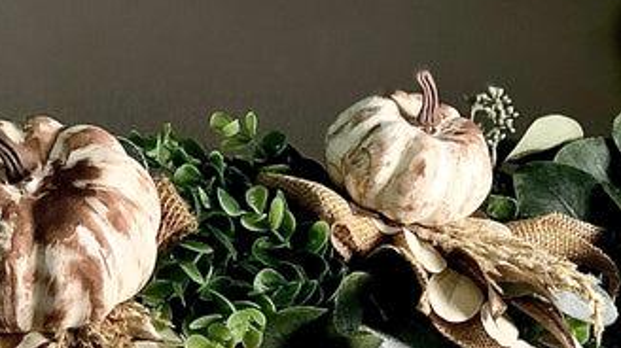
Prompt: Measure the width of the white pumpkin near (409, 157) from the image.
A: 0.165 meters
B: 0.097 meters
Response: B: 0.097 meters

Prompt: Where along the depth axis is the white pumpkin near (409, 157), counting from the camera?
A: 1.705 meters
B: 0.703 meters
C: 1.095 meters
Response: C: 1.095 meters

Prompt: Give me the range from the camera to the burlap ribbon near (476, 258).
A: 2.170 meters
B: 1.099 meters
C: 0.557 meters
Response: B: 1.099 meters

